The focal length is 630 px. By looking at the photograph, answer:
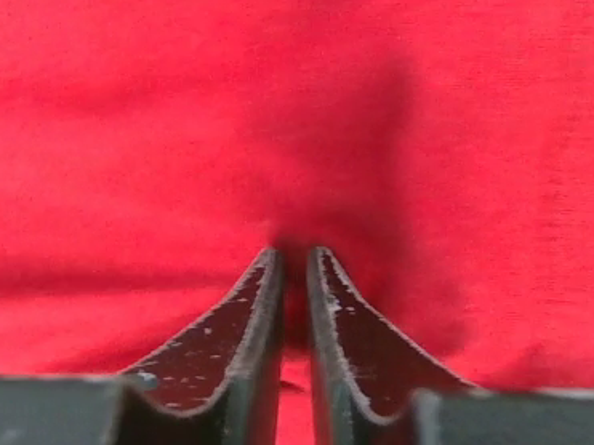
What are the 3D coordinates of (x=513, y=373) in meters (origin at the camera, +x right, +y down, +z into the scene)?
(0.051, 0.035, 0.149)

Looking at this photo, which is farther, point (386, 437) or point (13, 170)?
point (13, 170)

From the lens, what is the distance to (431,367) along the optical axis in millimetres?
82

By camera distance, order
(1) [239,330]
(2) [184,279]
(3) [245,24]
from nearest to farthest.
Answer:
(1) [239,330] → (3) [245,24] → (2) [184,279]

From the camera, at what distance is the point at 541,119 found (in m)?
0.128

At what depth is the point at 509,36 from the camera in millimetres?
123

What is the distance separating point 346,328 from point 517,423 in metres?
0.063

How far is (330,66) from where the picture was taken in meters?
0.130

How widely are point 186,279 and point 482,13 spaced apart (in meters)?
0.089

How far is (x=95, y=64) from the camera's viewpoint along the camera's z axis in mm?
138

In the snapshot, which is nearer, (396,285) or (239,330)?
(239,330)

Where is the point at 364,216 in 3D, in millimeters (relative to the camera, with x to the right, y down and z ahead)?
(15, -1, 142)

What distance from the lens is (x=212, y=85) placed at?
13.7 centimetres

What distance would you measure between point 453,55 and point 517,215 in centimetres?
3.8

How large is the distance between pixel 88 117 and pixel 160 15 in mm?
29

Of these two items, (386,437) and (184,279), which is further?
(184,279)

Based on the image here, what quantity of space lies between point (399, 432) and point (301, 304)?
107mm

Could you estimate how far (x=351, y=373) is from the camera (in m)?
0.080

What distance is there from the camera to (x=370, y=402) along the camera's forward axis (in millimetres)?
65

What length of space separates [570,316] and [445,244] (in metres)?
0.033

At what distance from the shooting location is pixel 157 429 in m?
0.043

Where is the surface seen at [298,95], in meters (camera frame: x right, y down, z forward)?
(0.000, -0.027, 0.133)

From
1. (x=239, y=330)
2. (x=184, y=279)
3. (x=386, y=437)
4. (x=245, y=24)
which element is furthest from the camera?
(x=184, y=279)
